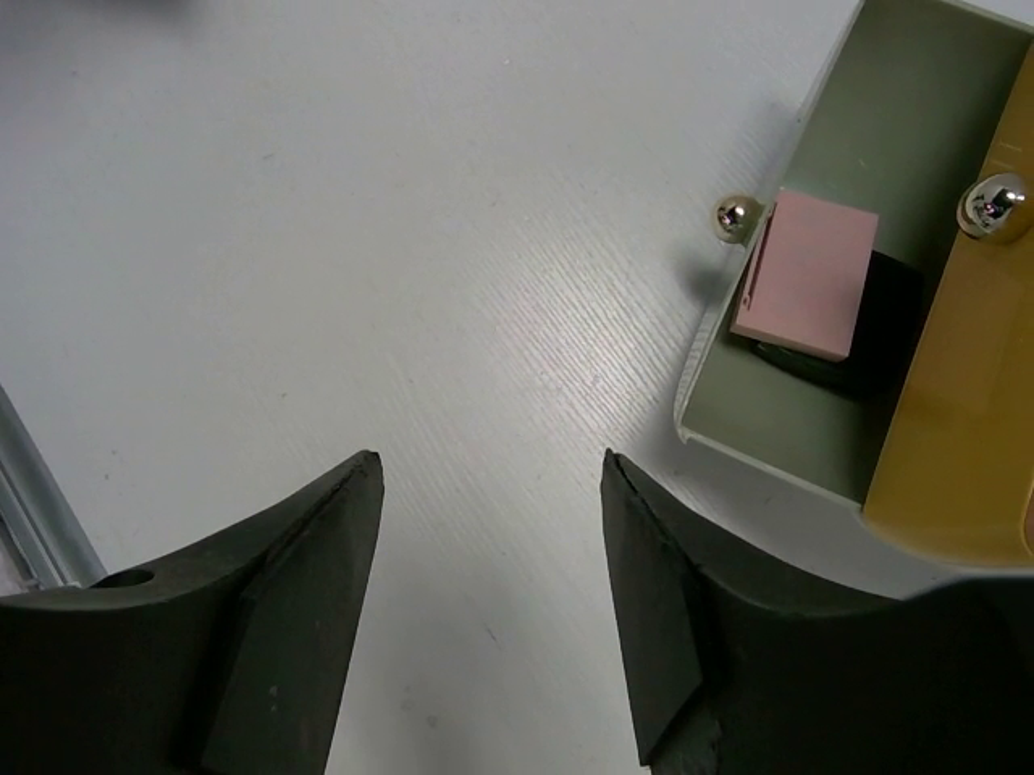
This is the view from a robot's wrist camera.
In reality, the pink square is 52 mm wide.
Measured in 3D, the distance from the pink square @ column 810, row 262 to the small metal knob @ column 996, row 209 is 90 mm.
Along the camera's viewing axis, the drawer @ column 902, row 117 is 283 mm out.
